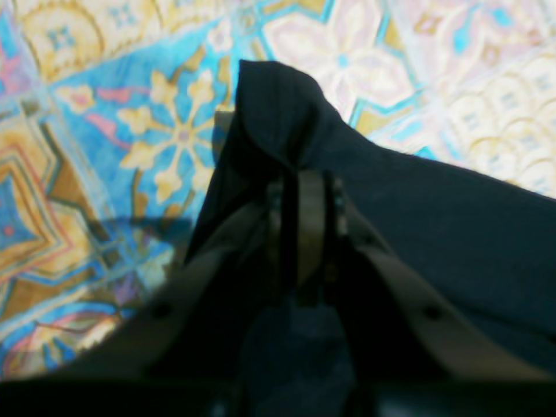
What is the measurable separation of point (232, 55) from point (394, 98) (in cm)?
8.7

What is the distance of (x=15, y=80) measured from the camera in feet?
0.487

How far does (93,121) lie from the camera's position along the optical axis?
151mm

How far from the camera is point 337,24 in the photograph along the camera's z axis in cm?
16.3

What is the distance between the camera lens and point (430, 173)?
158 mm

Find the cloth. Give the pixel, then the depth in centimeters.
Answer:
(73, 174), 15.0 centimeters

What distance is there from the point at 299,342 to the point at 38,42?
18.0 cm

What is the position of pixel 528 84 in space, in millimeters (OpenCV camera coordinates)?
(151, -75, 176)

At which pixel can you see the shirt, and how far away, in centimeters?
(449,244), 15.9 centimeters

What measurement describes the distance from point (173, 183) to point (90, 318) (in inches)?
2.84

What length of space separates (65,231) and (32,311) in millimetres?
38

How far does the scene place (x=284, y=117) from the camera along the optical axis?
0.144 metres

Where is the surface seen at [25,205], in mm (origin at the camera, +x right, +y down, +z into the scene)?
(-111, -1, 149)

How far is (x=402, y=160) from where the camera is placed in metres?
0.158

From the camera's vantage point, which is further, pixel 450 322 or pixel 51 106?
pixel 51 106

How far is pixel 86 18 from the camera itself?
15.1 cm

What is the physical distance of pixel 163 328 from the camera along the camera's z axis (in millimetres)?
63

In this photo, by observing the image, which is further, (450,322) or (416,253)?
(416,253)
